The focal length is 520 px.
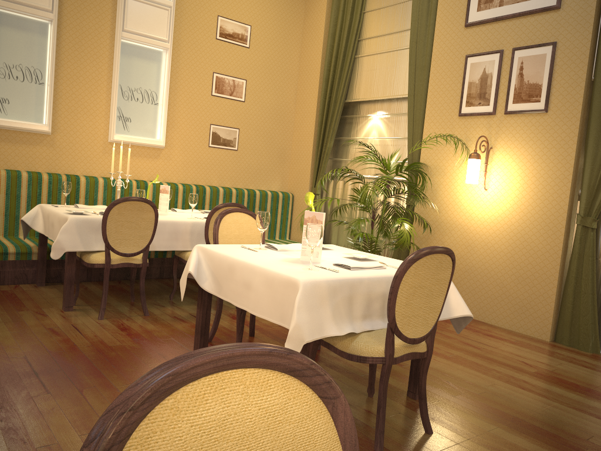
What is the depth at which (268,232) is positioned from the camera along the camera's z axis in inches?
285

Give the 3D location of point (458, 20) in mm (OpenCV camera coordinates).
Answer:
(1637, -2117, 5388)

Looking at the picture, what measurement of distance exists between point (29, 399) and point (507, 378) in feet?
9.52

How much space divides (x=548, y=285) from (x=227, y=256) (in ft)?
10.4

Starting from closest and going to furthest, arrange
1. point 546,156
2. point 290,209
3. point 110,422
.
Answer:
point 110,422 → point 546,156 → point 290,209

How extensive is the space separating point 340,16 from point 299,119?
1471 mm

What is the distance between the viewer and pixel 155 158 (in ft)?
20.6

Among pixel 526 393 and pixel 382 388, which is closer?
pixel 382 388

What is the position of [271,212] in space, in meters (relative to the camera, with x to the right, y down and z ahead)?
(-0.40, -0.18, 7.23)

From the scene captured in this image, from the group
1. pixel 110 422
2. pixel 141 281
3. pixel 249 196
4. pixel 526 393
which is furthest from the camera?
pixel 249 196

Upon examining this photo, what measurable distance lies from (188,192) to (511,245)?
374 cm

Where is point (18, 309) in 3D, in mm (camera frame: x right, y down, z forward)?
(-2171, 648, 4006)

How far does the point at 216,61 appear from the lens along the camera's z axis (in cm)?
663

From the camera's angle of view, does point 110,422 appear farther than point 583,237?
No

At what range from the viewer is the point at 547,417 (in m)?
2.93

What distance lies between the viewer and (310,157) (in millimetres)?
7210

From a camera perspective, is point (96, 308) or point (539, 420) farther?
point (96, 308)

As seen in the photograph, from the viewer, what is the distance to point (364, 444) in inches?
95.4

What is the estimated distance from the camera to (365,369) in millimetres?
3423

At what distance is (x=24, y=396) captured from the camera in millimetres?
2571

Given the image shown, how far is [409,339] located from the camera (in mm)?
2403

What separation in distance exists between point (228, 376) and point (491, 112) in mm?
4950

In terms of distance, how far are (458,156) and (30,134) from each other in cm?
445
